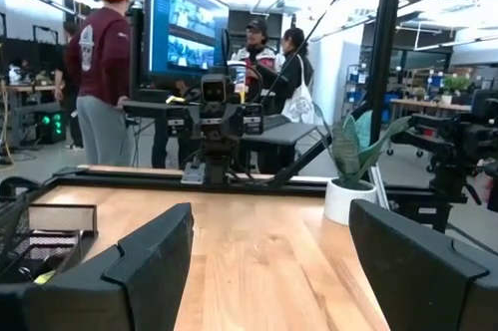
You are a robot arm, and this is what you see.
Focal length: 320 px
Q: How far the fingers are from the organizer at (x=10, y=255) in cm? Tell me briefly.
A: Looks like 38.3 centimeters.
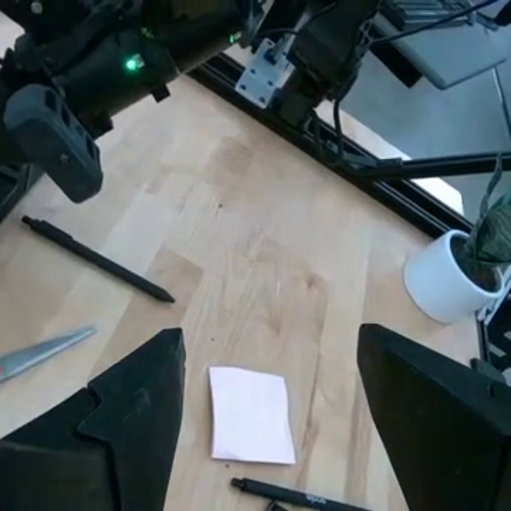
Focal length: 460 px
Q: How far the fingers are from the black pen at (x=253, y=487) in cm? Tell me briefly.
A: Looks like 28.1 centimeters.
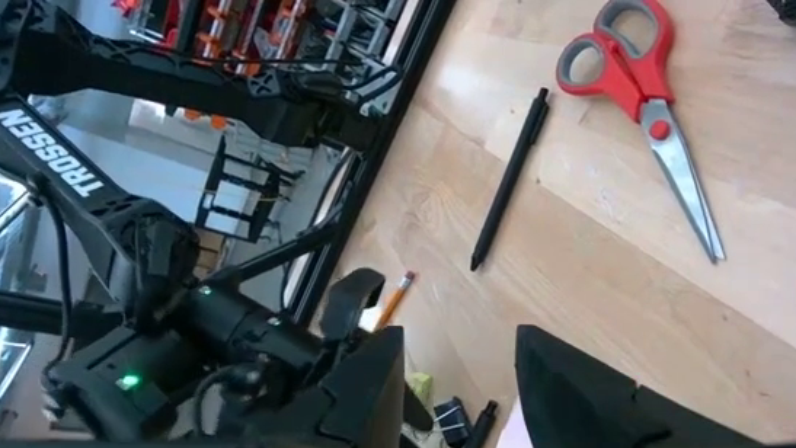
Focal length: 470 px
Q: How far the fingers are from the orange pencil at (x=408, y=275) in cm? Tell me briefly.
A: Looks like 35.5 centimeters.
